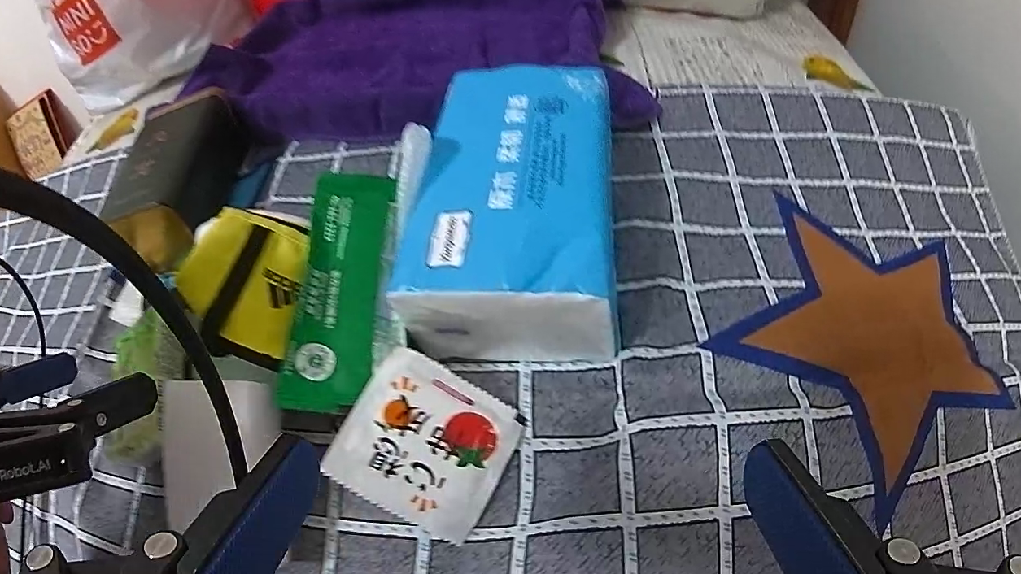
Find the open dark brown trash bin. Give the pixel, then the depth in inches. not found
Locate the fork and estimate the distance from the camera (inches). no fork in this image
